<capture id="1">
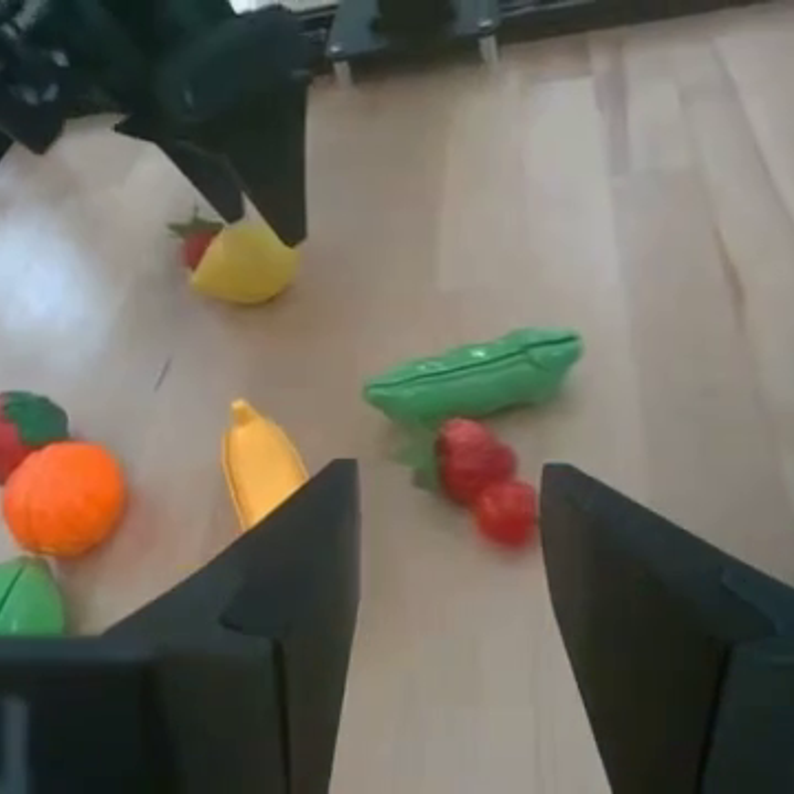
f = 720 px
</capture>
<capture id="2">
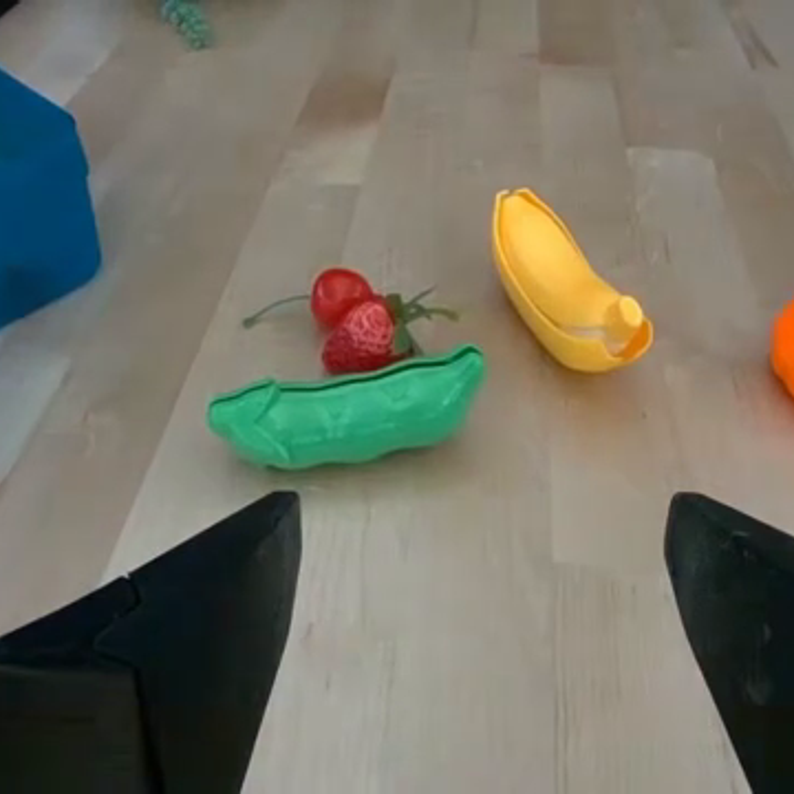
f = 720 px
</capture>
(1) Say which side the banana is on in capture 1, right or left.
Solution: left
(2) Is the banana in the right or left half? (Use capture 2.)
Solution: right
